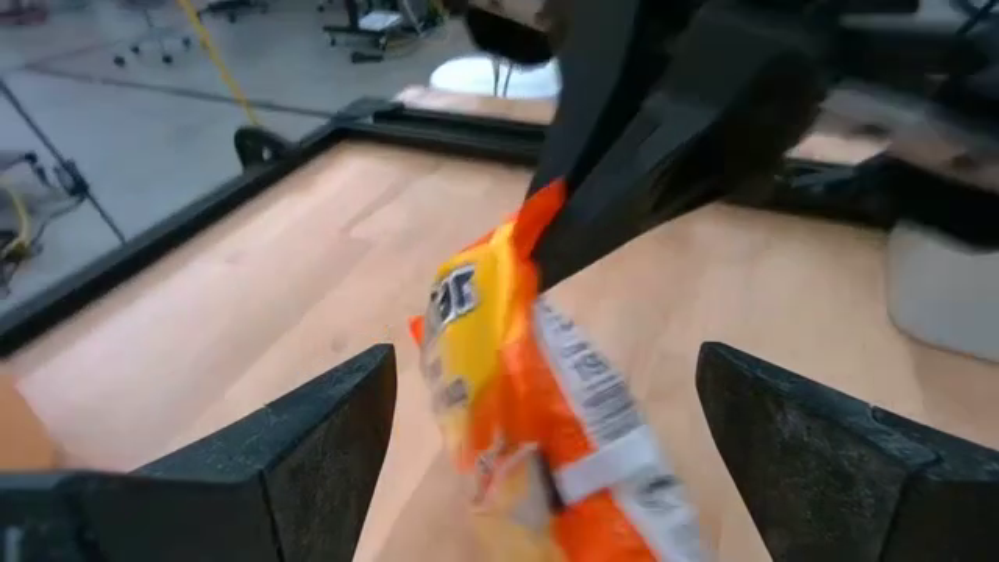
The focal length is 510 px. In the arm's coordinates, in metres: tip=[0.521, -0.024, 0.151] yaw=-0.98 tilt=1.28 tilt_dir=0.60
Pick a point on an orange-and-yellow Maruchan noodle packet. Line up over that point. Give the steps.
Orange-and-yellow Maruchan noodle packet: at (570, 483)
Spot straight below the gripper: (550, 374)
Gap right in the picture ≈ 0.002 m
Gap up in the picture ≈ -0.022 m
Picture right, in the arm's axes = (cos(yaw), sin(yaw)) = (cos(-0.98), sin(-0.98)) = (0.557, -0.830)
Picture up, in the arm's axes = (-sin(yaw), cos(yaw)) = (0.830, 0.557)
Move = gap right × picture right + gap up × picture up = 0.002 × (0.557, -0.830) + (-0.022) × (0.830, 0.557) = (-0.017, -0.014) m
New position = tip + move = (0.521, -0.024) + (-0.017, -0.014) = (0.504, -0.038) m
Distance to move = √((-0.017)² + (-0.014)²) = 0.022 m
Lined up to begin with (within 0.02 m)? 0.022 ≥ 0.02, so no
